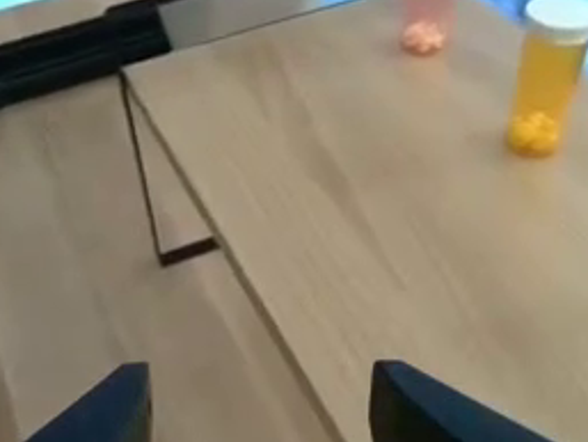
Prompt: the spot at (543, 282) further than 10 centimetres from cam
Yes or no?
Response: Yes

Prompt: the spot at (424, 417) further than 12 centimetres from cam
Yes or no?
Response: No

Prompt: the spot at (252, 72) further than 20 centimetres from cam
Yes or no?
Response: Yes

